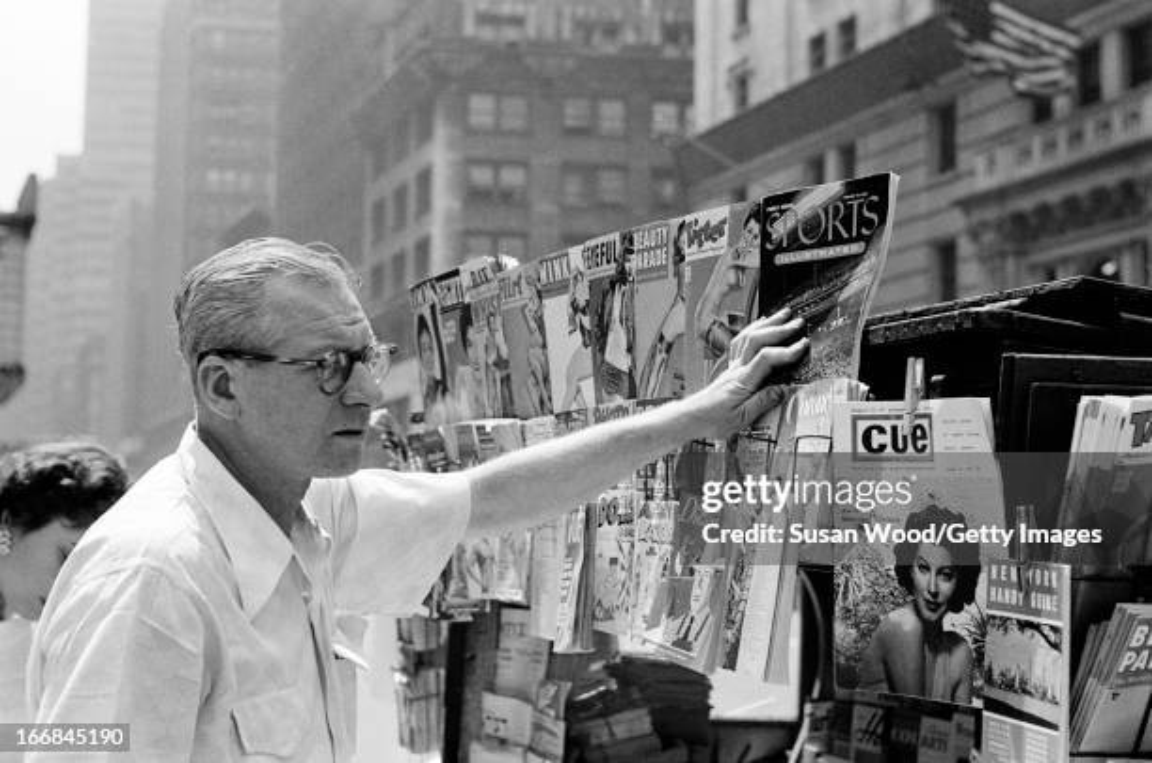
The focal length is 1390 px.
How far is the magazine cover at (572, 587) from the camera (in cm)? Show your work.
Opposite edges: (580, 507), (573, 654)
Physical size ≈ 33.7 cm
Size in the image = √((580 − 573)² + (654 − 507)²) = 147 px
Depth = focal length × physical size ÷ size in the image = 1390 × 33.7 ÷ 147 = 318.7 cm
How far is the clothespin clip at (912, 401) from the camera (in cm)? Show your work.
Opposite edges: (916, 357), (909, 435)
Physical size ≈ 12.7 cm
Size in the image = √((916 − 909)² + (435 − 357)²) = 78 px
Depth = focal length × physical size ÷ size in the image = 1390 × 12.7 ÷ 78 = 226.3 cm
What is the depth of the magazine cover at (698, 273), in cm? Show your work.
Opposite edges: (706, 209), (694, 391)
Physical size ≈ 36.5 cm
Size in the image = √((706 − 694)² + (391 − 209)²) = 182 px
Depth = focal length × physical size ÷ size in the image = 1390 × 36.5 ÷ 182 = 278.8 cm
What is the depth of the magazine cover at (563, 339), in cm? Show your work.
Opposite edges: (560, 251), (576, 410)
Physical size ≈ 37.9 cm
Size in the image = √((576 − 560)² + (410 − 251)²) = 160 px
Depth = focal length × physical size ÷ size in the image = 1390 × 37.9 ÷ 160 = 329.3 cm
